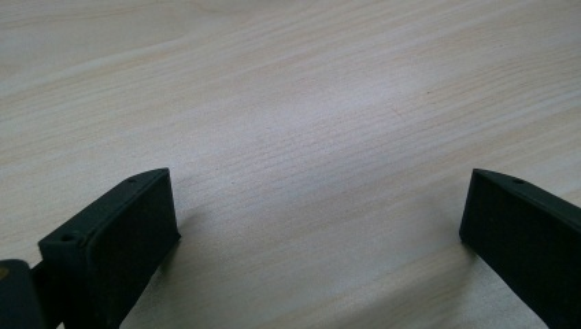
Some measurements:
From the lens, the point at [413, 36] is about 5 inches away.
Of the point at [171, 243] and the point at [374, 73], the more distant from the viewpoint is the point at [374, 73].
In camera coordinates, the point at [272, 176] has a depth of 4 inches.
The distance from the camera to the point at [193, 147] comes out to 4 inches.
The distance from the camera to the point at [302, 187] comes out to 4 inches.
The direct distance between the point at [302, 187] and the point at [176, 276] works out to 2 inches.
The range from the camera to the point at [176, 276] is 4 inches.
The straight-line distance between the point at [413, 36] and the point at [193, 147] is 4 inches.
